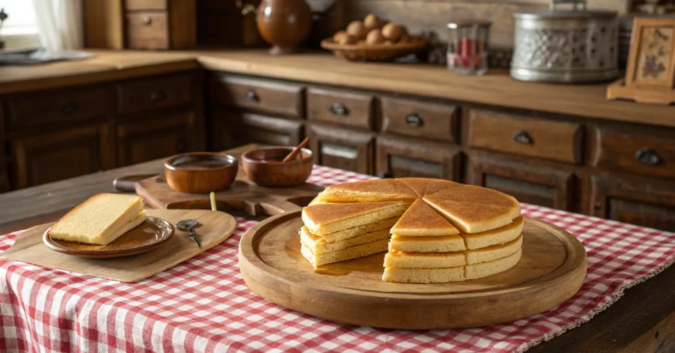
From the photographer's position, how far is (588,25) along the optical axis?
2703 mm

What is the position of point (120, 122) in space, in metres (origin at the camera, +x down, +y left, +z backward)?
(-0.23, 0.91, -3.36)

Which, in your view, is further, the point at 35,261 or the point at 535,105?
the point at 535,105

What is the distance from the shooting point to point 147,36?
3.83 metres

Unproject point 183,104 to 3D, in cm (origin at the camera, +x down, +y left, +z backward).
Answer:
(-33, 69, -362)

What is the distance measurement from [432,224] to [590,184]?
157cm

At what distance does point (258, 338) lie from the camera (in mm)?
1011

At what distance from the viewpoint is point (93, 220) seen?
1.34m

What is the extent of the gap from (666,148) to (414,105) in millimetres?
921

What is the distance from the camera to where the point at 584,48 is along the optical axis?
2732 millimetres

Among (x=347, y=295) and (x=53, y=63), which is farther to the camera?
(x=53, y=63)

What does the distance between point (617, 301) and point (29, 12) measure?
340cm

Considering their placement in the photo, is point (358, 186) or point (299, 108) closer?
point (358, 186)

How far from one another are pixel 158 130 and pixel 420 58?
1.20 m

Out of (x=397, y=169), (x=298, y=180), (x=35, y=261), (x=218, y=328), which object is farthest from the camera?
(x=397, y=169)

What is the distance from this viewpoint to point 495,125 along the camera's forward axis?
2.72m

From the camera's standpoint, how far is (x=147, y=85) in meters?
3.43

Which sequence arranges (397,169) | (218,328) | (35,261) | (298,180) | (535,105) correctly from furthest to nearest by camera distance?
(397,169) → (535,105) → (298,180) → (35,261) → (218,328)

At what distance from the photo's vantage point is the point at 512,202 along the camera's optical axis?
125 cm

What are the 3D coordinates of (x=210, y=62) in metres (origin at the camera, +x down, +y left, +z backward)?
(-0.51, 0.57, -3.58)

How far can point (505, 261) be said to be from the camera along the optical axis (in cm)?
116

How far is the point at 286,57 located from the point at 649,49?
164 cm

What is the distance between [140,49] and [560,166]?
216 centimetres
